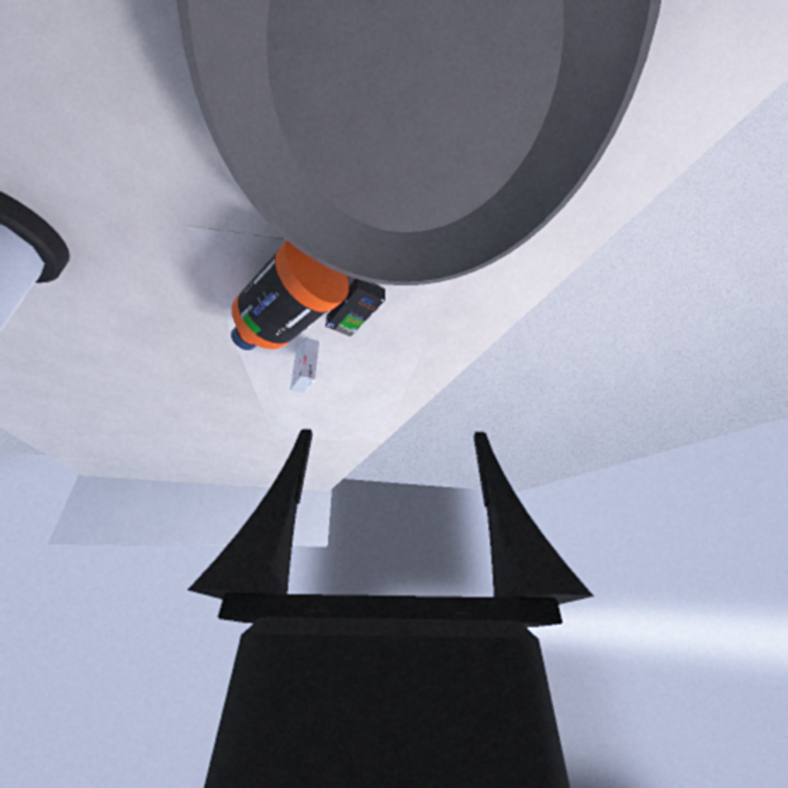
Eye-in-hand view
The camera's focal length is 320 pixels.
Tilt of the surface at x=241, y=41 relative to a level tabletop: 41 degrees
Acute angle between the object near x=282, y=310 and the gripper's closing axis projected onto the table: 43 degrees
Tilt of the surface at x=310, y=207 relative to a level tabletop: 41 degrees
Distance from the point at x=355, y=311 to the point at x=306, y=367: 3.9 inches
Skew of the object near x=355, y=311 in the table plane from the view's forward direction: 37 degrees
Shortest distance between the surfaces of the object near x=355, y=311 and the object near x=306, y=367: 2.0 inches
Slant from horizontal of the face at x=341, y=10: 0 degrees
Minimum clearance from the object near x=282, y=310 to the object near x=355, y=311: 0.6 inches
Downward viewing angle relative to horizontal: 28 degrees
